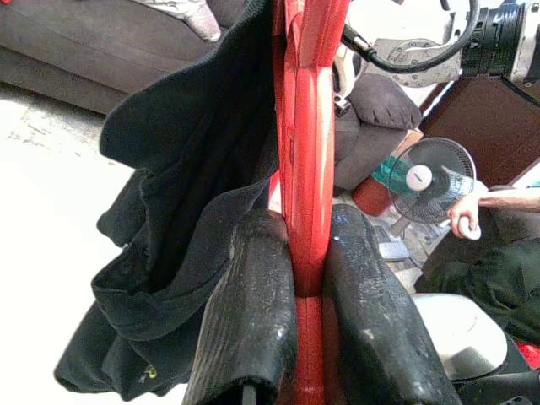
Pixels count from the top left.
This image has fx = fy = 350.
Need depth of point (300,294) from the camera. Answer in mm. 73
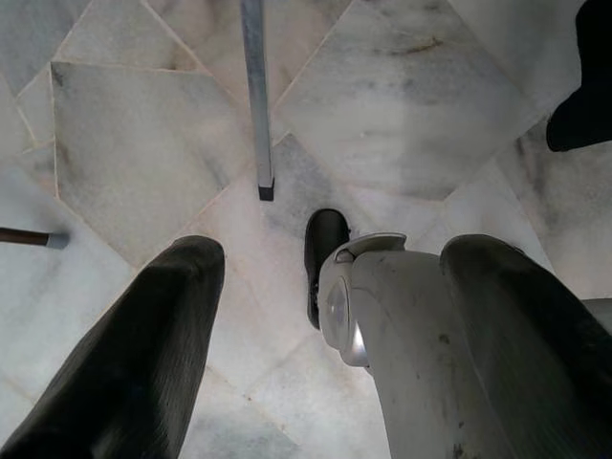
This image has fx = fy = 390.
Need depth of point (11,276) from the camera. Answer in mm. 610
